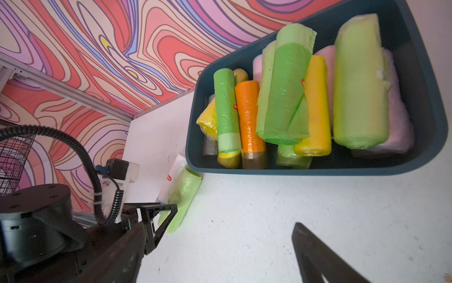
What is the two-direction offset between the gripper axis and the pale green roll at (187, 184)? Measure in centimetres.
7.2cm left / 15.2cm down.
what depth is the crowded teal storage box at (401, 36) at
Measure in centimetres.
20.0cm.
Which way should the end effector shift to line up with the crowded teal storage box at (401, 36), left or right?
Right.
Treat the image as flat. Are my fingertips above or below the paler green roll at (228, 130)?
Below.
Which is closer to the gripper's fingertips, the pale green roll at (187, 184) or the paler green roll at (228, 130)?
The paler green roll.
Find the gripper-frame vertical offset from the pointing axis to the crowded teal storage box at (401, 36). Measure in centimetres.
10.8cm up.
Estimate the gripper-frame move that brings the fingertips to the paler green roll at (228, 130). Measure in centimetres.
1.6cm right / 2.3cm down / 20.1cm forward.
